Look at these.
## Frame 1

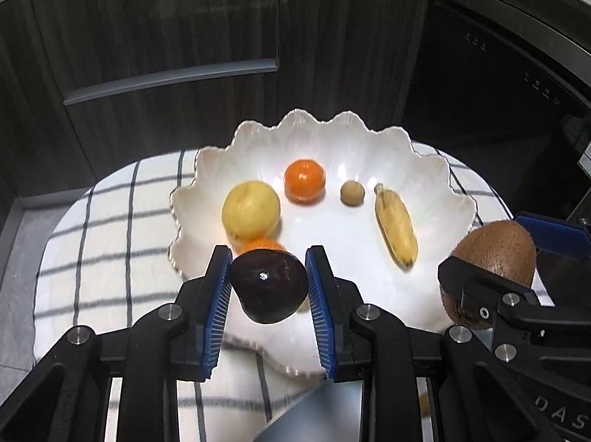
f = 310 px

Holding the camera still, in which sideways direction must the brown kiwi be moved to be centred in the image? Left
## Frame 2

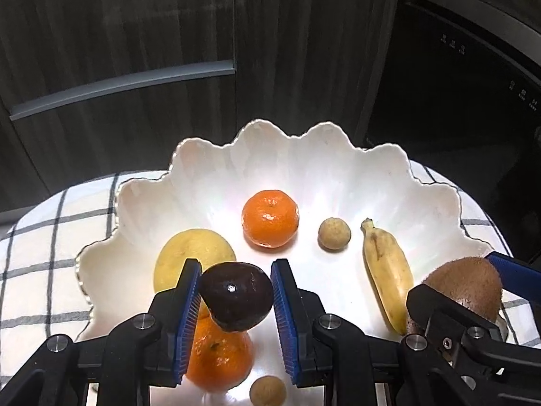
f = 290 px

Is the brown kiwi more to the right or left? Right
